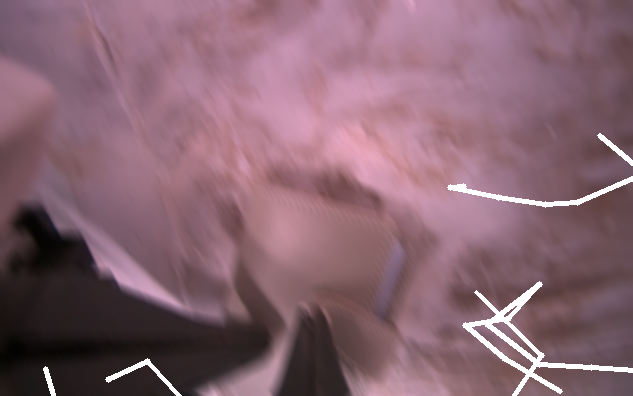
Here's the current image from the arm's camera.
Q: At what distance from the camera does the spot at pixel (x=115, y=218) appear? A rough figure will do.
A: Approx. 145mm.
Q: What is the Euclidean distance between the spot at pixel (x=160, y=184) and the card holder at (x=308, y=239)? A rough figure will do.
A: Approx. 100mm.
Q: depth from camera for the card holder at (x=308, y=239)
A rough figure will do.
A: Approx. 99mm.
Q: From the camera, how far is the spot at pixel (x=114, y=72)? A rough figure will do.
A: Approx. 136mm.
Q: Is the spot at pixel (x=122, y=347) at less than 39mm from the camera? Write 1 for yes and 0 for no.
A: 0
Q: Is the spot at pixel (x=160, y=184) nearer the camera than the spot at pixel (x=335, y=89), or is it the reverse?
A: The spot at pixel (x=335, y=89).
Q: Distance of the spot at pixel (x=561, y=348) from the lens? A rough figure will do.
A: Approx. 93mm.
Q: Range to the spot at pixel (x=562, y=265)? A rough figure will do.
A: Approx. 91mm.
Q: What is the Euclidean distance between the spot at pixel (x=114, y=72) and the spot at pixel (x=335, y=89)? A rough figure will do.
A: Approx. 137mm.
